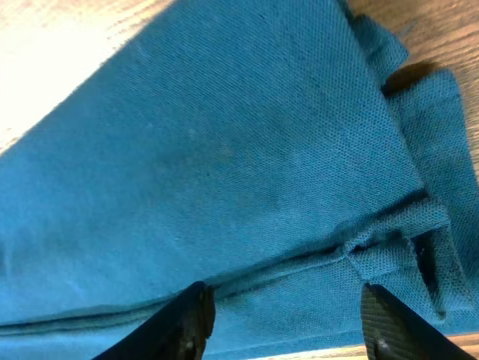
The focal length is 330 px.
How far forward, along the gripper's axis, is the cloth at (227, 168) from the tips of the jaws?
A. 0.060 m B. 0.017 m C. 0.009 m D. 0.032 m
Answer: A. 0.060 m
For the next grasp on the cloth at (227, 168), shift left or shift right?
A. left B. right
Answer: A. left
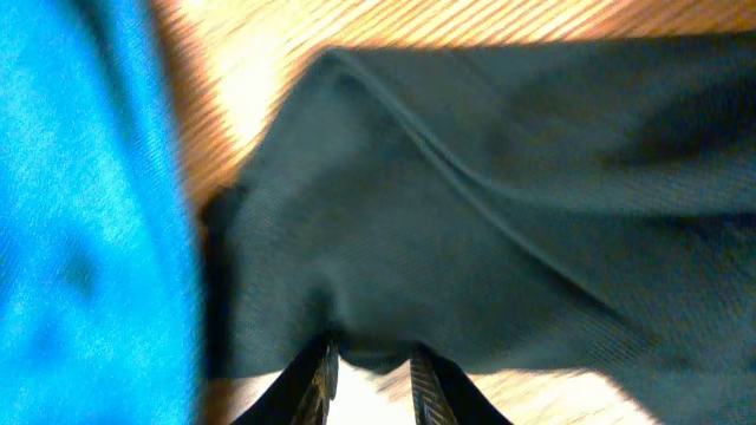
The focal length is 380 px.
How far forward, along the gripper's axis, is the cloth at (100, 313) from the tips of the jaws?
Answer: 0.007 m.
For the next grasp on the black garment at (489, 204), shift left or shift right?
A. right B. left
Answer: A. right
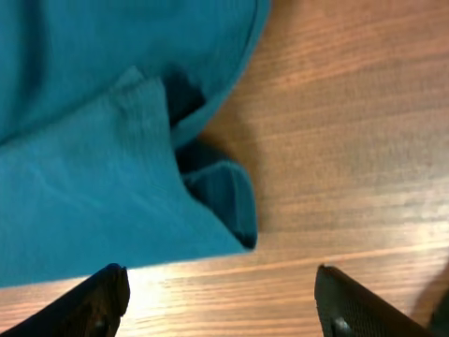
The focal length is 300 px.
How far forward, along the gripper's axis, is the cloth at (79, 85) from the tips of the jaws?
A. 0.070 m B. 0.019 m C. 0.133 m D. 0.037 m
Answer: C. 0.133 m
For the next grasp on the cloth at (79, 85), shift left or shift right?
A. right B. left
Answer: B. left
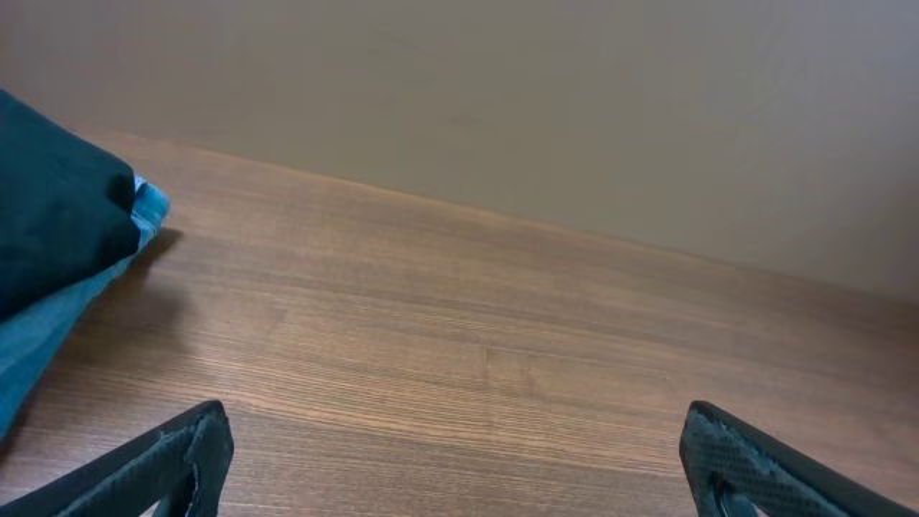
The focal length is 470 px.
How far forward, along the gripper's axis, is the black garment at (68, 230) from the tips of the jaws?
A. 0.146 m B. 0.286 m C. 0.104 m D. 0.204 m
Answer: A. 0.146 m
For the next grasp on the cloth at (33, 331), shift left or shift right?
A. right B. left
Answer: B. left
